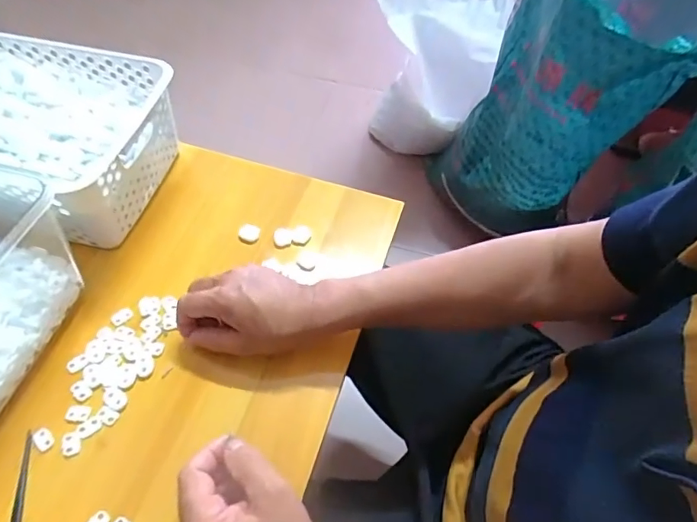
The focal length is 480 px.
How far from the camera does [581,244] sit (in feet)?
1.219

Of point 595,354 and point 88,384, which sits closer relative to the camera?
point 595,354

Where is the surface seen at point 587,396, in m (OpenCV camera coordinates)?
(0.171, 0.097, 0.334)

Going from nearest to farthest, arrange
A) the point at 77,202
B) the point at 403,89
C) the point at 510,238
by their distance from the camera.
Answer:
the point at 510,238 → the point at 77,202 → the point at 403,89

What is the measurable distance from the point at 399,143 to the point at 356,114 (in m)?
0.390

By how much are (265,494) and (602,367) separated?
0.250 meters

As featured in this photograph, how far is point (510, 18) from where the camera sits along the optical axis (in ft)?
2.947

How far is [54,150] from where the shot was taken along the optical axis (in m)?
0.499

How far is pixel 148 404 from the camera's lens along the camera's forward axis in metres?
0.445

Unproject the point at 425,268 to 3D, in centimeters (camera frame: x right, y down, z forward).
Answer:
(7.0, 0.7, 42.9)

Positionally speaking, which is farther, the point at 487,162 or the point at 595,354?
the point at 487,162

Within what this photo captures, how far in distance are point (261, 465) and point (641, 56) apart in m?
0.713

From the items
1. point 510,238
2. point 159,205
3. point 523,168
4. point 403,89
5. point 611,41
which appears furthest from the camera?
point 403,89

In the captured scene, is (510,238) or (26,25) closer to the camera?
(510,238)

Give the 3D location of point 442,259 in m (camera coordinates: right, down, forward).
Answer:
(0.085, -0.002, 0.427)

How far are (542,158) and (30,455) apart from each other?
2.747ft

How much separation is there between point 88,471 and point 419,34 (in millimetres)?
911

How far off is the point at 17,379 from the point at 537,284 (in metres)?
0.449

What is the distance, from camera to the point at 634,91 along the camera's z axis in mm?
714

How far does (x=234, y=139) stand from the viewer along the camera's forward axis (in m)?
1.829

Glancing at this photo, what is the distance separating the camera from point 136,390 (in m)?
0.449

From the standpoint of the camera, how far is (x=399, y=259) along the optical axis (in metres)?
1.128

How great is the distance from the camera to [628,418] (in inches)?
11.07
